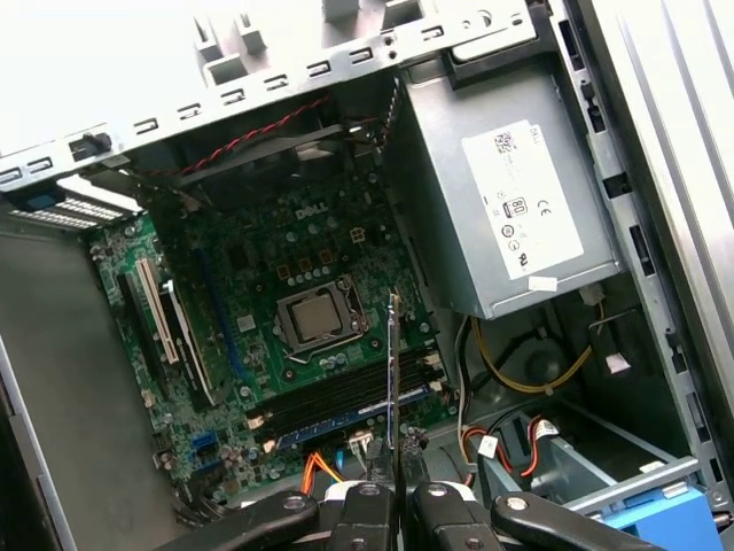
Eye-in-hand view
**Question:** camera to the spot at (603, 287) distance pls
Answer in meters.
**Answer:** 0.301 m, roughly.

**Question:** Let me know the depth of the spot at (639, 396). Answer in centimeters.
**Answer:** It's roughly 28.0 cm from the lens.

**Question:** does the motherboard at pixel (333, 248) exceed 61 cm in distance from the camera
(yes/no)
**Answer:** No.

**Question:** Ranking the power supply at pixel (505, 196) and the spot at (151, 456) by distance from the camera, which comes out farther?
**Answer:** The spot at (151, 456) is the farther one.

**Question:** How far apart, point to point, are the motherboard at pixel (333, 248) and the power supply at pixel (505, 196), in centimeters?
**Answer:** ~17.1 cm

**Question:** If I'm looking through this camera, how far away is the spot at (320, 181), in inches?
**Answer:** Maybe 14.8 in.

